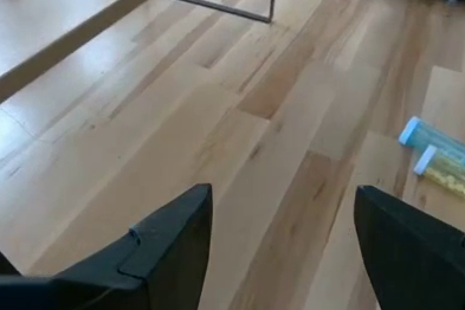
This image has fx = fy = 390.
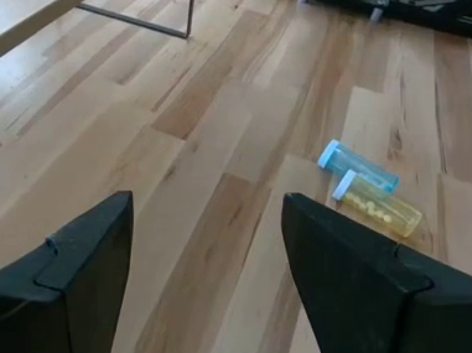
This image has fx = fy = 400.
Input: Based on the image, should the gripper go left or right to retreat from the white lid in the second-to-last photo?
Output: left
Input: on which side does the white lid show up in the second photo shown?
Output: right
